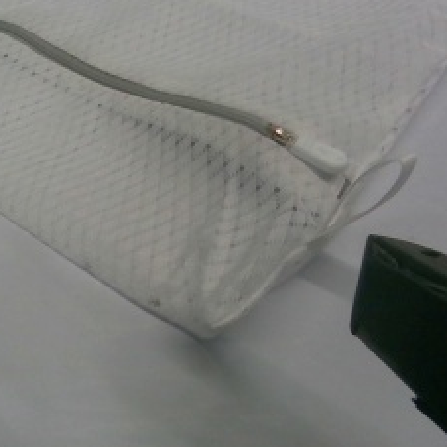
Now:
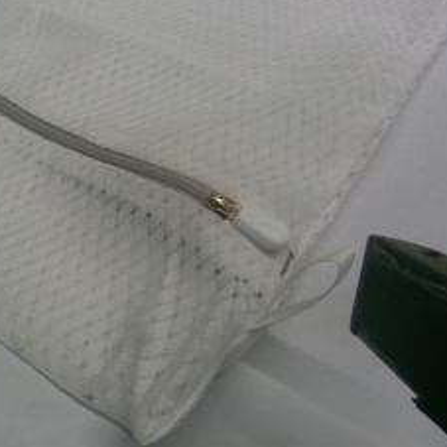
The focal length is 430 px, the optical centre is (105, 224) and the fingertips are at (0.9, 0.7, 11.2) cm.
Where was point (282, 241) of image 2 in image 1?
[339, 165]
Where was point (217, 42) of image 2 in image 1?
out of view
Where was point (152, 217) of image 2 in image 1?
[211, 147]
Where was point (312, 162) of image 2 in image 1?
[369, 99]
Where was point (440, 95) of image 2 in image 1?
out of view
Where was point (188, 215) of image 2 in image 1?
[246, 143]
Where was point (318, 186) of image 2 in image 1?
[374, 119]
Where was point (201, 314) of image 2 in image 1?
[262, 226]
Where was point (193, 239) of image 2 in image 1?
[252, 163]
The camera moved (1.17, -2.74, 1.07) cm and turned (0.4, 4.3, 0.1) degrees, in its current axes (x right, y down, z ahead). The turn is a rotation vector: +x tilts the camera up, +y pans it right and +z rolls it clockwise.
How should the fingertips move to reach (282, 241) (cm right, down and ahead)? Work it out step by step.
Match in image 1: (339, 165)
Lens distortion: small
Without the rotation = (339, 165) rotated by (-0.4, -4.3, -0.1) degrees = (298, 170)
Parallax in y = 170 - 241 = -71 px
Pixels from centre = 170 - 224 = -54 px
Depth = (focal length * move down - pixels from centre * move ahead) / parallax = (430 * (-2.74) - (-54) * 1.07) / (-71) = (-1178.2 - (-57.78)) / (-71) = -1120.42 / (-71) = 15.8 cm
Right of the camera = (x - centre x) * depth / focal length = (282 - 105) * 15.8 / 430 = 6.5 cm
Down from the camera = (y - centre y) * depth / focal length = (241 - 224) * 15.8 / 430 = 0.6 cm
Offset = (right, down, depth) - fingertips = (6.5, 0.6, 15.8) - (0.9, 0.7, 11.2) = (5.6, -0.1, 4.6) cm
Between the fingers? no
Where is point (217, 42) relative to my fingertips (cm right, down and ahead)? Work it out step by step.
Match in image 1: out of view, so can't triangulate
Depth ~ 23.3 cm
Right of the camera = (x - centre x) * depth / focal length = (217 - 105) * 23.3 / 430 = 6.1 cm
Down from the camera = (y - centre y) * depth / focal length = (42 - 224) * 23.3 / 430 = -9.9 cm
Offset = (right, down, depth) - fingertips = (6.1, -9.9, 23.3) - (0.9, 0.7, 11.2) = (5.2, -10.6, 12.1) cm
Between the fingers? no
